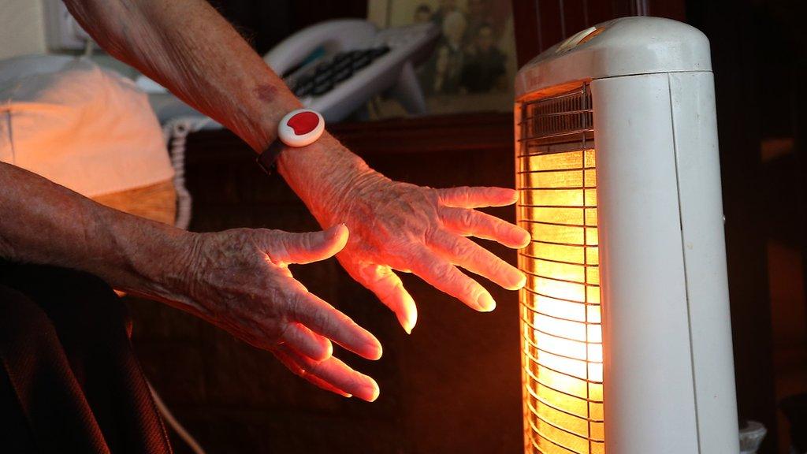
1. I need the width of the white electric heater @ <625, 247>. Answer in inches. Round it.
6 in
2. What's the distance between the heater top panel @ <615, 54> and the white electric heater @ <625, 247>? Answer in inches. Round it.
6 in
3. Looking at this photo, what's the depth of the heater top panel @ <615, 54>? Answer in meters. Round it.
0.94 m
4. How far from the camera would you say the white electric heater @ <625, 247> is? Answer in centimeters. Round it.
95 cm
